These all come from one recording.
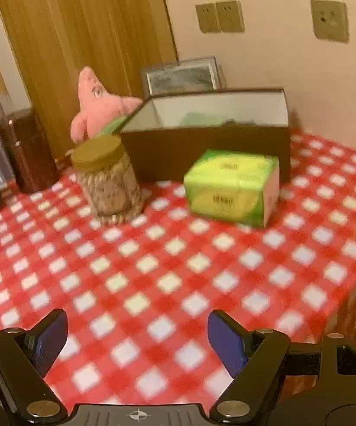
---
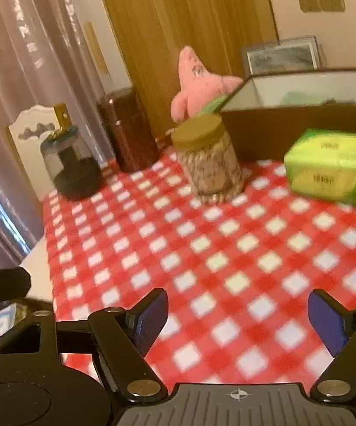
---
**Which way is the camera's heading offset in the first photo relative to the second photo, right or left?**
right

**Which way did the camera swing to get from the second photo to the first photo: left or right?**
right

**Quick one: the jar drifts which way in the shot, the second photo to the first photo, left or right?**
left

